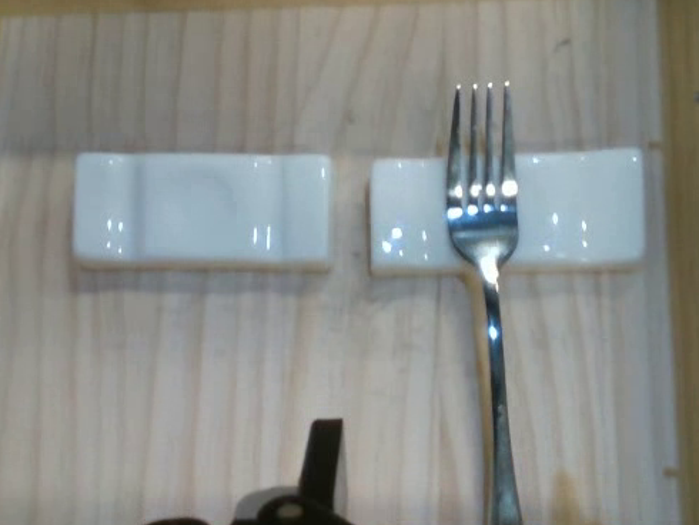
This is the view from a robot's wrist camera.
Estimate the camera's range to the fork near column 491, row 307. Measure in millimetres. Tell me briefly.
321 mm, roughly.

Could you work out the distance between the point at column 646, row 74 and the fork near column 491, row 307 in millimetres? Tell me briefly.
I'd say 119 mm.

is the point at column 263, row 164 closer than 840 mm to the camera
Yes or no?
Yes

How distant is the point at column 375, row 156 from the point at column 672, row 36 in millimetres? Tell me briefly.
roughly 128 mm

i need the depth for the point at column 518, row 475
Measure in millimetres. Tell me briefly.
Roughly 322 mm from the viewpoint.

